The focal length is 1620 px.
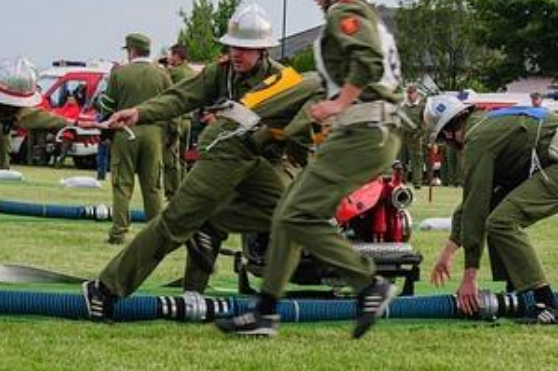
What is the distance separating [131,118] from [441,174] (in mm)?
26365

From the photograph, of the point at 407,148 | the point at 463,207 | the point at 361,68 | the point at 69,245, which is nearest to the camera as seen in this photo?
the point at 361,68

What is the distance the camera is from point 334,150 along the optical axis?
8934 millimetres

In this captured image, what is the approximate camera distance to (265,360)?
838cm

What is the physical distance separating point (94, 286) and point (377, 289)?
180 cm

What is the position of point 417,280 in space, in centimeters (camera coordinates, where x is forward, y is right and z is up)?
(1213, 103, -71)

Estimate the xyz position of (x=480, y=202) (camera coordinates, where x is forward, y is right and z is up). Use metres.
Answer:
(10.19, 1.26, -0.11)

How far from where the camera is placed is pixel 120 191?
16.0m

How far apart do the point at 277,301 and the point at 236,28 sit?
175 cm

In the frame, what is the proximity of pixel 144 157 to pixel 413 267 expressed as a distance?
5.30 metres

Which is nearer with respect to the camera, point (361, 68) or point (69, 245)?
point (361, 68)

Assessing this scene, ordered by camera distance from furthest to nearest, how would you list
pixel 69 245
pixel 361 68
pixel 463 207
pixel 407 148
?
pixel 407 148, pixel 69 245, pixel 463 207, pixel 361 68

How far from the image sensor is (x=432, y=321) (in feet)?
33.4

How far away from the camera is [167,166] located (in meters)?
18.4

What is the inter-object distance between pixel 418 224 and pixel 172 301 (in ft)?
31.3

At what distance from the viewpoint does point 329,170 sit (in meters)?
8.95

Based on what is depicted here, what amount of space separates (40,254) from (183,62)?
4959mm

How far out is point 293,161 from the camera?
10567 mm

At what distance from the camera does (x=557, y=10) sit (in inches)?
2322

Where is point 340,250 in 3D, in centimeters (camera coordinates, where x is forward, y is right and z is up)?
(902, 34, -36)

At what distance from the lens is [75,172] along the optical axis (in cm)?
3499

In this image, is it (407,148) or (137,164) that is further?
(407,148)

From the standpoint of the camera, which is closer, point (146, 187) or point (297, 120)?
point (297, 120)
